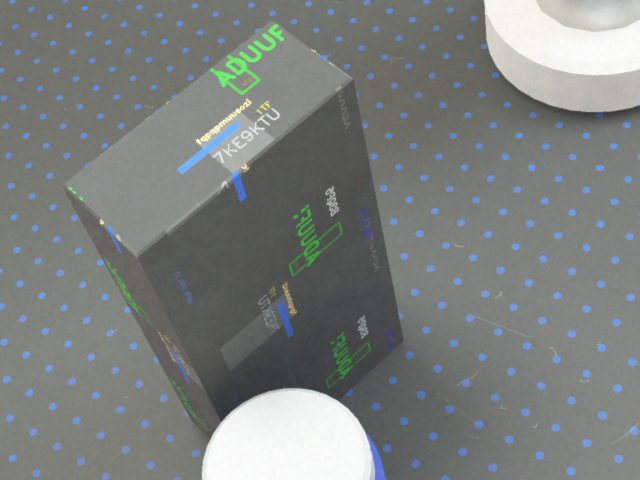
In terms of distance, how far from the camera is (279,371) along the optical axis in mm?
475

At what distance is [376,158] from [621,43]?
12.4cm

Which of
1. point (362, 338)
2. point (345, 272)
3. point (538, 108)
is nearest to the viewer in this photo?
point (345, 272)

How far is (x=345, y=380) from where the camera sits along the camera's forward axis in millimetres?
522

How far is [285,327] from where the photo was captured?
45.8 cm

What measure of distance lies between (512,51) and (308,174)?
208mm

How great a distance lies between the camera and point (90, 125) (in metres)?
0.633

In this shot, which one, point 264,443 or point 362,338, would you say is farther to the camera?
point 362,338

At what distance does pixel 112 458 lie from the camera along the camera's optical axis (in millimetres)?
530

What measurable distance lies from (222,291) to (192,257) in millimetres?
28

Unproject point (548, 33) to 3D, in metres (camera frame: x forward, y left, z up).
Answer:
(0.576, -0.105, 0.095)

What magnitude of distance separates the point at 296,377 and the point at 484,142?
168mm

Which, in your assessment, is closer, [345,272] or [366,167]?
[366,167]

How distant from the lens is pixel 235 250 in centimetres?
40.4

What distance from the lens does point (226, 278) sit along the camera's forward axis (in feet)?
1.346

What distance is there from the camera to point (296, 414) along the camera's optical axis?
424 millimetres

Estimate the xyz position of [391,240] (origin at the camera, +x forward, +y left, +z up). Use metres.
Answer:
(0.569, -0.033, 0.000)
